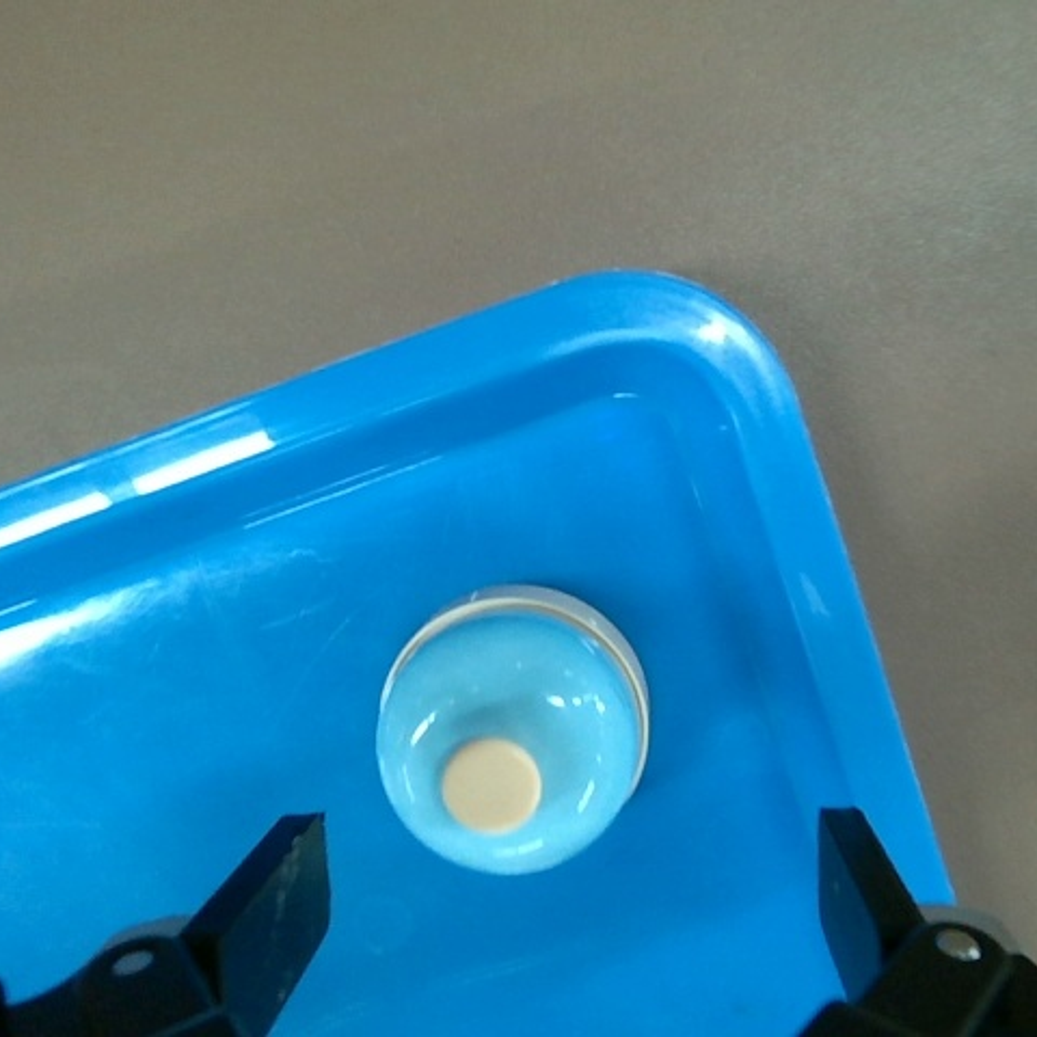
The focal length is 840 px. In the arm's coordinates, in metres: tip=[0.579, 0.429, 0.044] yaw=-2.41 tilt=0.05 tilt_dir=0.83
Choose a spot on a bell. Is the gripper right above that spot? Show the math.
Bell: at (508, 724)
Where the gripper would land: (576, 808)
Gap right in the image ≈ -0.012 m
Gap up in the image ≈ 0.019 m
Image right, in the arm's axes = (cos(yaw), sin(yaw)) = (cos(-2.41), sin(-2.41)) = (-0.744, -0.668)
Image up, in the arm's axes = (-sin(yaw), cos(yaw)) = (0.668, -0.744)
Move = gap right × image right + gap up × image up = -0.012 × (-0.744, -0.668) + 0.019 × (0.668, -0.744) = (0.022, -0.006) m
Goal = tip + move = (0.579, 0.429) + (0.022, -0.006) = (0.601, 0.423) m
Distance to move = √(0.022² + (-0.006)²) = 0.023 m
Lined up (within 0.02 m)? 0.023 ≥ 0.02, so no
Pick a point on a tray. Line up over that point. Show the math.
Tray: at (798, 497)
Where the gripper would land: (576, 808)
Gap right in the image ≈ 0.045 m
Gap up in the image ≈ 0.063 m
Image right, in the arm's axes = (cos(yaw), sin(yaw)) = (cos(-2.41), sin(-2.41)) = (-0.744, -0.668)
Image up, in the arm's axes = (-sin(yaw), cos(yaw)) = (0.668, -0.744)
Move = gap right × image right + gap up × image up = 0.045 × (-0.744, -0.668) + 0.063 × (0.668, -0.744) = (0.009, -0.077) m
Goal = tip + move = (0.579, 0.429) + (0.009, -0.077) = (0.588, 0.352) m
Distance to move = √(0.009² + (-0.077)²) = 0.078 m
Lined up before moving (within 0.02 m)? 0.078 ≥ 0.02, so no
